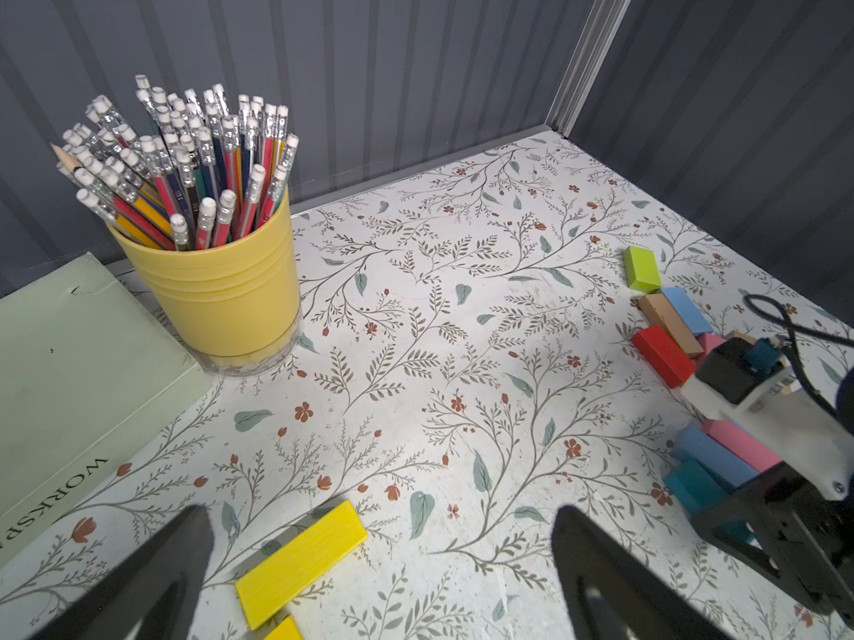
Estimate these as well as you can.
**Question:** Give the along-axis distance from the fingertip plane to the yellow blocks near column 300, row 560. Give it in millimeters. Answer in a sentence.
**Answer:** The fingertips would come level with the yellow blocks near column 300, row 560 after a forward move of 88 millimeters.

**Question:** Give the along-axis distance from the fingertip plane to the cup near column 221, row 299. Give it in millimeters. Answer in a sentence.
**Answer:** The fingertips would come level with the cup near column 221, row 299 after a forward move of 161 millimeters.

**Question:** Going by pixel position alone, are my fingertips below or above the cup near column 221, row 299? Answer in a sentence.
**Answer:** In the picture, the fingertips are below the cup near column 221, row 299.

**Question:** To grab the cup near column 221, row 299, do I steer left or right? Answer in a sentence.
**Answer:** With respect to the fingers, the cup near column 221, row 299 is located on the left.

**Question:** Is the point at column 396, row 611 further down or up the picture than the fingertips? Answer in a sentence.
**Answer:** The point at column 396, row 611 is further down in the picture.

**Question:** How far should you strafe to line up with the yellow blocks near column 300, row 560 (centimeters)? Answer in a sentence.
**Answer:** Centering the tool tip on the yellow blocks near column 300, row 560 calls for a sideways translation of 5.4 centimeters to the left.

